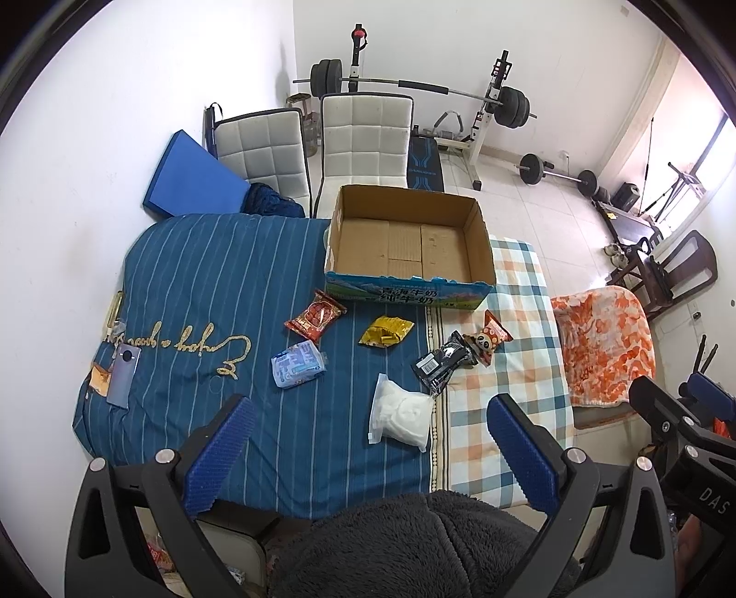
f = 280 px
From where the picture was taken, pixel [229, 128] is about 0.75 meters away.
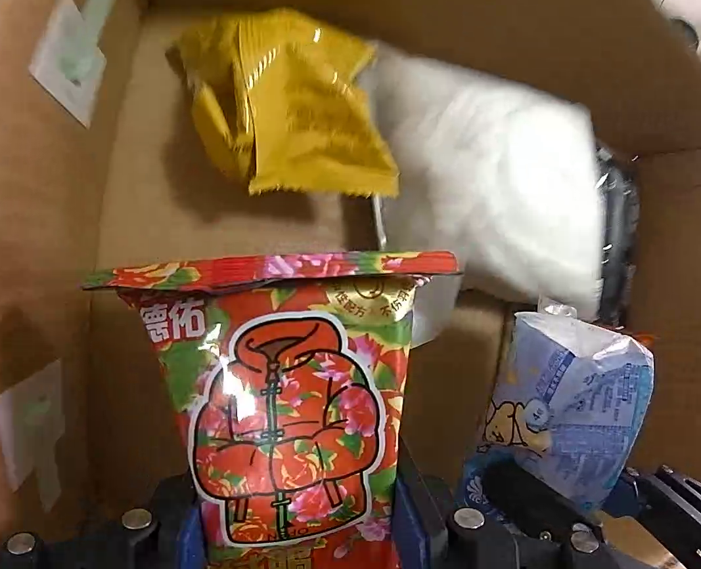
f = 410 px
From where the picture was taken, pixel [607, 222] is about 0.18 meters away.
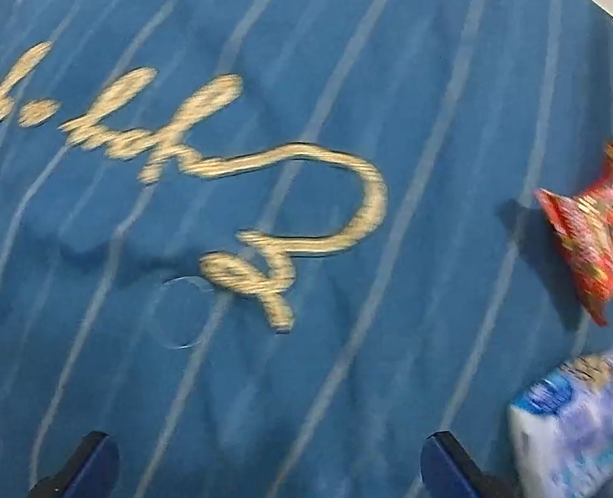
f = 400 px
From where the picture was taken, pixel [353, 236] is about 0.20 meters away.
